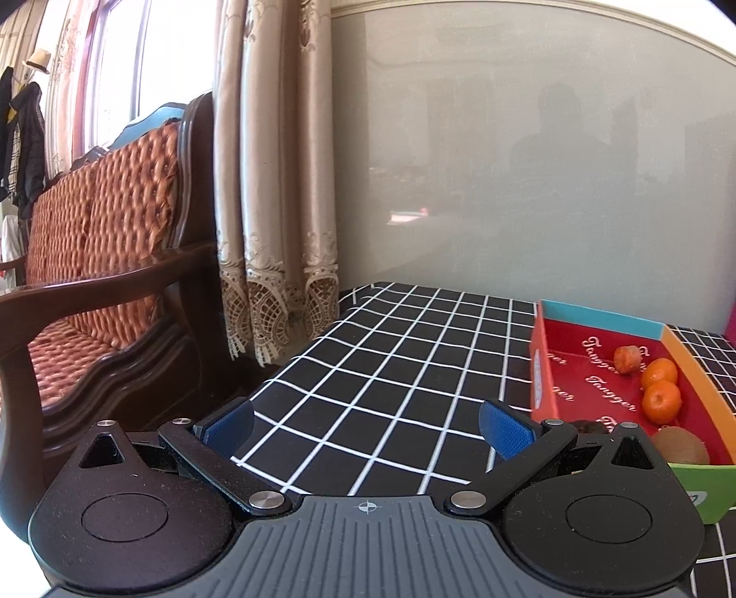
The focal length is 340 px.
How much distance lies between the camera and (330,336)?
378 millimetres

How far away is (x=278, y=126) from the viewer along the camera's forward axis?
1.539ft

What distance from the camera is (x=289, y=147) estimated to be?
1.662ft

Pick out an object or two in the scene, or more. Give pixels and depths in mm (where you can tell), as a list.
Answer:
- orange cushion (106, 258): 653 mm
- curtain (276, 184): 501 mm
- box (541, 368)
- brown kiwi (681, 444)

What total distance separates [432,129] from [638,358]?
0.456 meters

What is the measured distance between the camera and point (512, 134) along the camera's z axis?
45.5cm

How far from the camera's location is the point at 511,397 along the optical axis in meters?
0.275

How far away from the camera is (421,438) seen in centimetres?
23.3

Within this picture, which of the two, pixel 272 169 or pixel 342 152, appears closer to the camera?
pixel 272 169

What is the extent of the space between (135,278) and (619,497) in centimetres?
56.6

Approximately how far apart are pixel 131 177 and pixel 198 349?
0.438 m

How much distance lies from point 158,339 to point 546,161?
74.7 centimetres

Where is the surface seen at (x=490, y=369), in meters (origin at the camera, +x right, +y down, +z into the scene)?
(0.120, 0.050, 0.320)

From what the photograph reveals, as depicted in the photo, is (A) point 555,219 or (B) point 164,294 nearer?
(A) point 555,219

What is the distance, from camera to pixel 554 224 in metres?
0.480

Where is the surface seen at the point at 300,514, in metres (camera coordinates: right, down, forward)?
(-0.013, 0.037, 0.056)

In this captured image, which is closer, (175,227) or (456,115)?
(456,115)

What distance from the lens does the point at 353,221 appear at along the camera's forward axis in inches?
24.33
